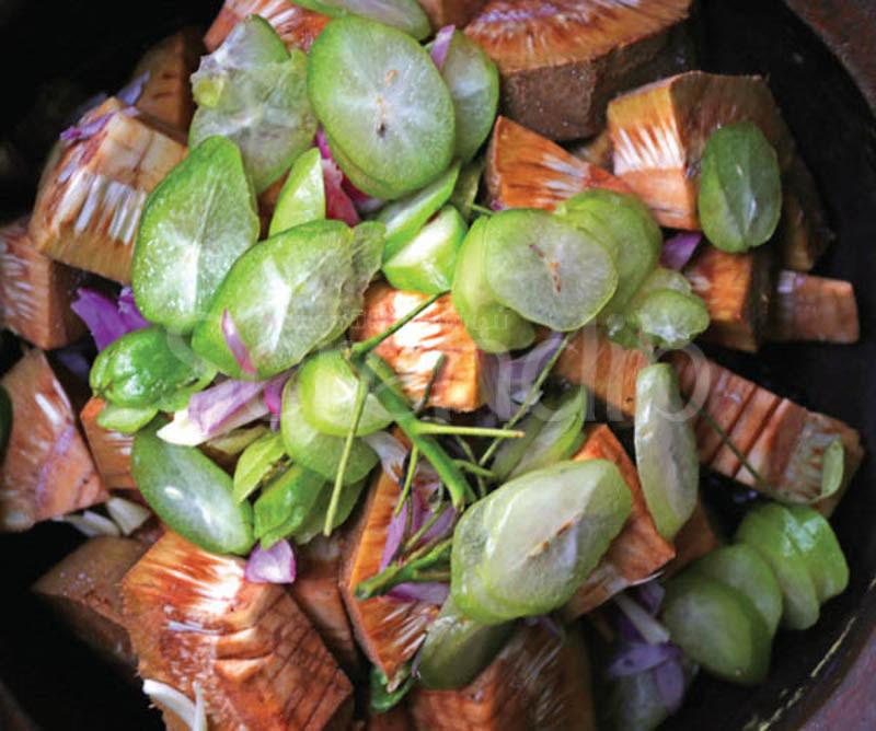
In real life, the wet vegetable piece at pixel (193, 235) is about 40mm long.
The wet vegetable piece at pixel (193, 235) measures 22mm across.
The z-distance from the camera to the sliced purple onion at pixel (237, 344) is 269mm.
